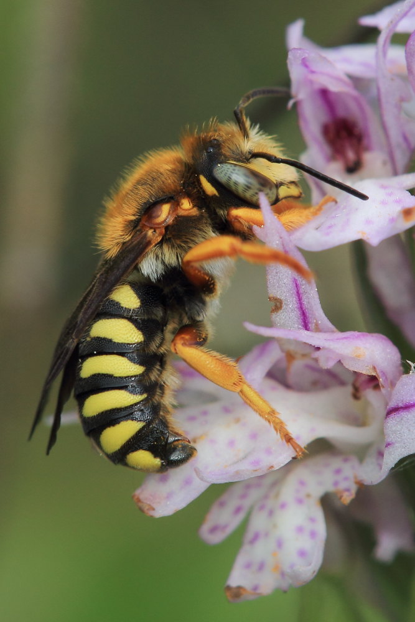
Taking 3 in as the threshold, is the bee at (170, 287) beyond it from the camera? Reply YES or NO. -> NO
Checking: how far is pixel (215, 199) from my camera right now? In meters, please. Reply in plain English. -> Looking through the camera, pixel (215, 199) is about 0.039 m away.
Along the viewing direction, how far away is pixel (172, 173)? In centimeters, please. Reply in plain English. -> The z-distance from the camera to pixel (172, 173) is 3.9 cm.
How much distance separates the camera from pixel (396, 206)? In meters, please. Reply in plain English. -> Looking through the camera, pixel (396, 206) is about 0.036 m away.
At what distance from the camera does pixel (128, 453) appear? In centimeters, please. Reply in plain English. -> Along the camera's viewing axis, pixel (128, 453) is 3.8 cm out.
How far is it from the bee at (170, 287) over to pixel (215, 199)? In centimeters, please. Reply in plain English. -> Pixel (215, 199) lies at a distance from the bee at (170, 287) of about 0.3 cm.
